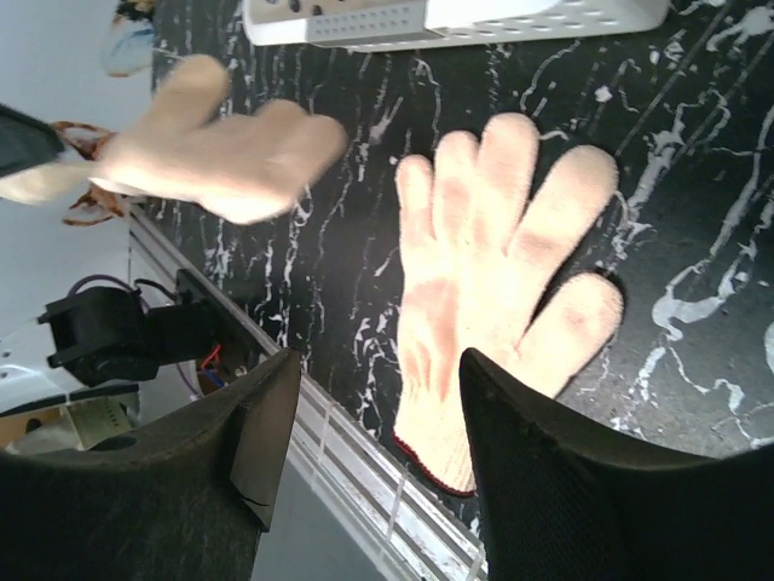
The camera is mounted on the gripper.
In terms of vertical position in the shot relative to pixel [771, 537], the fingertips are further up.
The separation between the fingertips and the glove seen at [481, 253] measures 13.0 cm.
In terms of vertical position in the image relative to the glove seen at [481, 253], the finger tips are further down.
